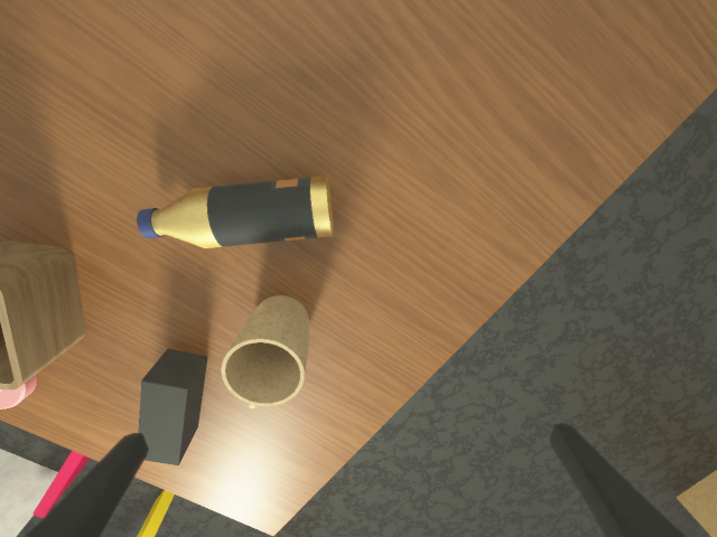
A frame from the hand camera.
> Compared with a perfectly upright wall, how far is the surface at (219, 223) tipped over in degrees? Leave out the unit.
90
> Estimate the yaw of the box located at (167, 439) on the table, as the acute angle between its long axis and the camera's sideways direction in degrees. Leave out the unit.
75
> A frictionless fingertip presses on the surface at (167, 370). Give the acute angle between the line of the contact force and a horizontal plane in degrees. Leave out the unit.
0
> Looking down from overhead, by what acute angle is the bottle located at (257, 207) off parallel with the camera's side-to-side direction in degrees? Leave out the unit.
5
